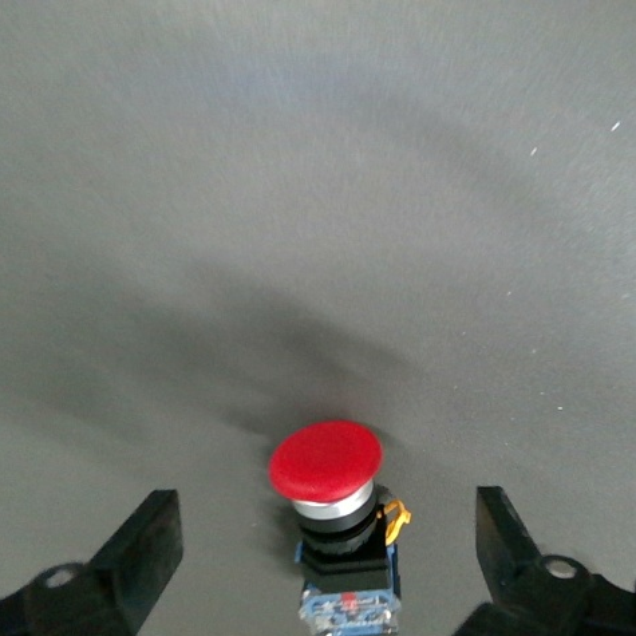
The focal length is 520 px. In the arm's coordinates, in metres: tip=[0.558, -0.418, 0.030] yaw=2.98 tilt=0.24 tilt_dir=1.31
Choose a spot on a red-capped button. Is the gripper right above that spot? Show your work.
Red-capped button: at (334, 514)
Going straight down, the gripper lands at: (331, 513)
Offset right in the image ≈ 0.001 m
Offset up in the image ≈ -0.002 m
Image right, in the arm's axes = (cos(yaw), sin(yaw)) = (cos(2.98), sin(2.98)) = (-0.987, 0.161)
Image up, in the arm's axes = (-sin(yaw), cos(yaw)) = (-0.161, -0.987)
Move = offset right × image right + offset up × image up = 0.001 × (-0.987, 0.161) + (-0.002) × (-0.161, -0.987) = (-0.001, 0.002) m
Goal = tip + move = (0.558, -0.418) + (-0.001, 0.002) = (0.557, -0.416) m
Distance to move = √((-0.001)² + 0.002²) = 0.002 m
Lined up (within 0.02 m)? 0.002 < 0.02, so yes
